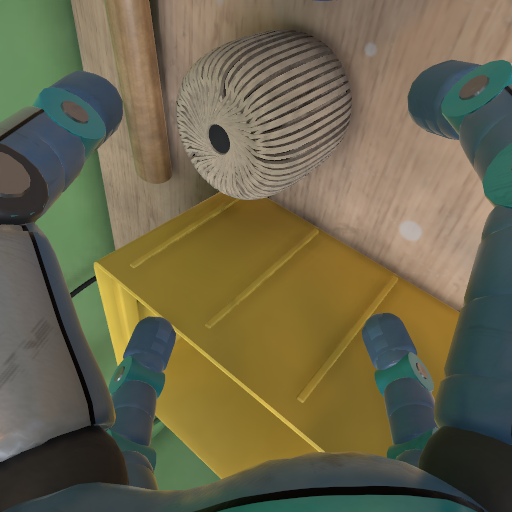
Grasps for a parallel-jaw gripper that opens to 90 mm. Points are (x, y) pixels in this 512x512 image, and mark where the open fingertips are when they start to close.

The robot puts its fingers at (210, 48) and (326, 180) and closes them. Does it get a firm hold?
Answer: Yes

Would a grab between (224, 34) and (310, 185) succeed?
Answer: Yes

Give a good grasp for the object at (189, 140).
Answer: [[224, 25], [300, 196]]

